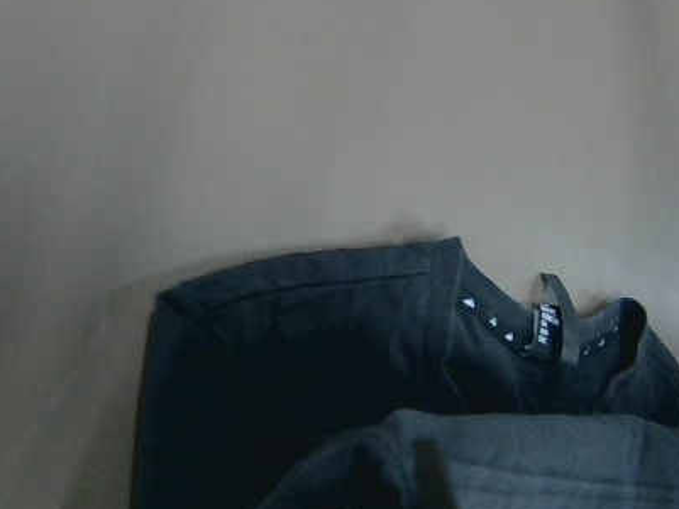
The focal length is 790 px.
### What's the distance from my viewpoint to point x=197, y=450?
23.8cm

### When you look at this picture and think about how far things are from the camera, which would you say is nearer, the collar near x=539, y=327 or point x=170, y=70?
point x=170, y=70

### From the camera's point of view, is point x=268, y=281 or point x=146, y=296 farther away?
point x=268, y=281

